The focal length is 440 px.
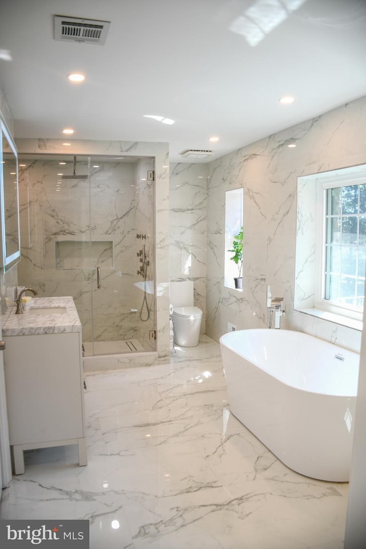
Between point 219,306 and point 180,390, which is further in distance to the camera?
point 219,306

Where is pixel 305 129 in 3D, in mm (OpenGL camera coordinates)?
(1070, 1264, -3879)

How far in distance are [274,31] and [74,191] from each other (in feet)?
10.6

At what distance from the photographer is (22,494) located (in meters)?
2.62

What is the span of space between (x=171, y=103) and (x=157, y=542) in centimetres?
290

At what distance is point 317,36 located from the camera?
7.22 feet

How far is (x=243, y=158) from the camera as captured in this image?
518 cm

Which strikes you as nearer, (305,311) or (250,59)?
(250,59)

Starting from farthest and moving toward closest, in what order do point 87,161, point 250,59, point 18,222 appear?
point 87,161, point 18,222, point 250,59

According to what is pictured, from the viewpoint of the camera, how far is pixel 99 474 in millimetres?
2834

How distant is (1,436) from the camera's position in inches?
102

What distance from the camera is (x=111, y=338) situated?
5188 mm

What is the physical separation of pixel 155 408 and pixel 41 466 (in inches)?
45.9

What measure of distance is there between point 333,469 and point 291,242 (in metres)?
2.11

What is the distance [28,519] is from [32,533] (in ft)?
0.46

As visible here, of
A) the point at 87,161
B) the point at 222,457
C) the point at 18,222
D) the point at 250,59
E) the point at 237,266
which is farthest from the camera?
the point at 237,266

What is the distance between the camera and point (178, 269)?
250 inches

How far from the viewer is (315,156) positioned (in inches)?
148

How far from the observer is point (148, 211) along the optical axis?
16.8 feet

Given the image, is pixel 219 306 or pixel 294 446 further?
pixel 219 306

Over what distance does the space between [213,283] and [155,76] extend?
3.71m

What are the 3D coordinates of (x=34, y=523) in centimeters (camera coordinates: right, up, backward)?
(-78, -130, -233)

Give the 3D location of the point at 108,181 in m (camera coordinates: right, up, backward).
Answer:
(-0.84, 1.04, -4.99)
